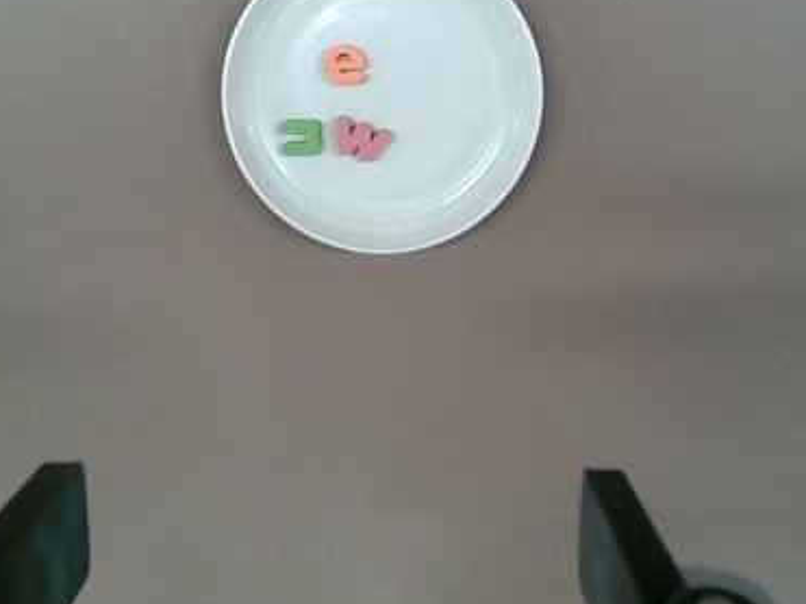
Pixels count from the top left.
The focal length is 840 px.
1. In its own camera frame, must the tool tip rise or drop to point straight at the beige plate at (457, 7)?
up
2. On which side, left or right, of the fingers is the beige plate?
right
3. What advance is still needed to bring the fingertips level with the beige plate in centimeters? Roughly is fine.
around 38 cm
